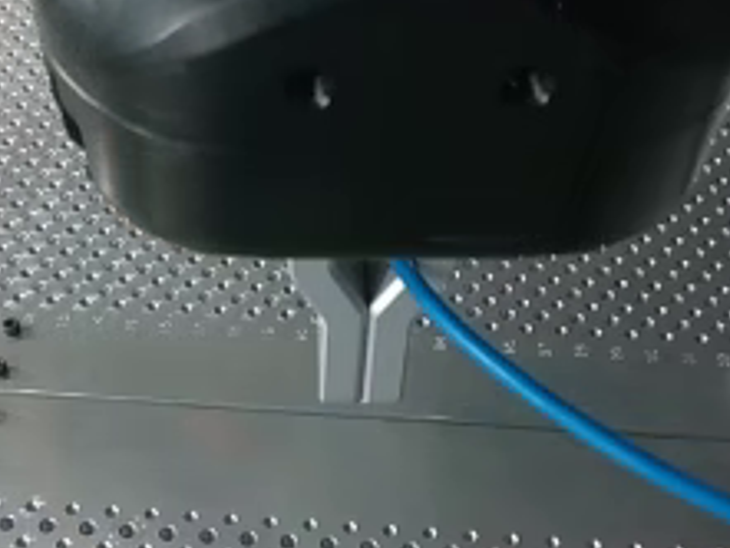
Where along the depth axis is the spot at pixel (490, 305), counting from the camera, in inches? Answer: ~23.8 in.
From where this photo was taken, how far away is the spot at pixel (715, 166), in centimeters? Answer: ~70.9 cm.
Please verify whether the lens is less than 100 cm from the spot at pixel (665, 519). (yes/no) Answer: Yes.
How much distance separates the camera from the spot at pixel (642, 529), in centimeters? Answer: ~50.7 cm.
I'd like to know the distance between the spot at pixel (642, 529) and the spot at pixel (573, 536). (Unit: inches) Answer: ~1.4 in.
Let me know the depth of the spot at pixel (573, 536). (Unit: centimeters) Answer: ~50.1 cm.
